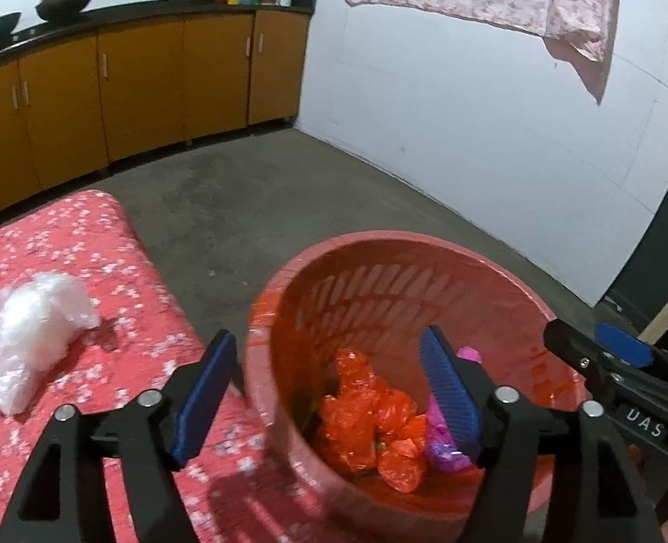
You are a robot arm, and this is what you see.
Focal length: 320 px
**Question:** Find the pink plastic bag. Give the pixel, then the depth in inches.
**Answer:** (442, 447), 10.7 inches

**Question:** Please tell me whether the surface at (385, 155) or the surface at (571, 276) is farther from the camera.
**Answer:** surface at (385, 155)

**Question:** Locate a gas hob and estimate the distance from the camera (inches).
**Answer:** not in frame

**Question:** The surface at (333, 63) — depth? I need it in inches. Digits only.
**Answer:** 56.0

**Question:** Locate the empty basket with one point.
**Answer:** not in frame

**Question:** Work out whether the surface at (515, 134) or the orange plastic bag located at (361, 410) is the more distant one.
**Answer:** surface at (515, 134)

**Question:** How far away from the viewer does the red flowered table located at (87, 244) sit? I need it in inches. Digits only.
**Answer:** 9.1

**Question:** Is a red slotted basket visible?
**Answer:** yes

